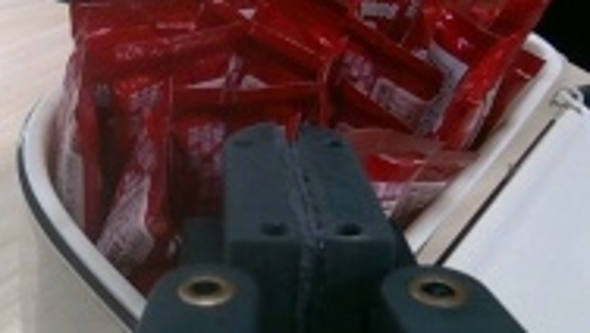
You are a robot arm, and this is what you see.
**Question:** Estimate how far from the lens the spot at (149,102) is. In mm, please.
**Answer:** 118 mm

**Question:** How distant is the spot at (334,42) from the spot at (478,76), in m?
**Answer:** 0.035 m

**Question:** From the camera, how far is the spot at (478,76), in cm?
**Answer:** 15.3 cm

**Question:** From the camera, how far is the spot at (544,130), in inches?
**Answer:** 8.1 in

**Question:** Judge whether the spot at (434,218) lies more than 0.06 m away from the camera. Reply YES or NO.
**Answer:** YES

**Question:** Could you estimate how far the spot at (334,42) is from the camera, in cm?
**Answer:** 14.1 cm

